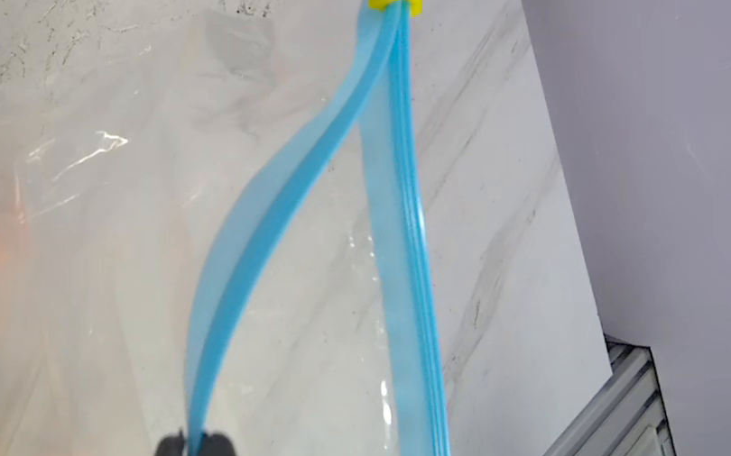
farther item, the spot at (77, 414) vs the spot at (631, 41) ... The spot at (631, 41).
range the spot at (163, 45) to the spot at (319, 277) ... 0.174 metres.
the spot at (17, 332) / the spot at (77, 414) distance ... 0.050 metres.
the spot at (157, 299) range from camera ... 0.322 metres.
distance between the spot at (631, 41) and the spot at (157, 299) ... 0.512 metres.
nearer to lens (the spot at (17, 332) / the spot at (229, 84)) ... The spot at (17, 332).
distant one of the spot at (319, 277), the spot at (163, 45) ... The spot at (319, 277).
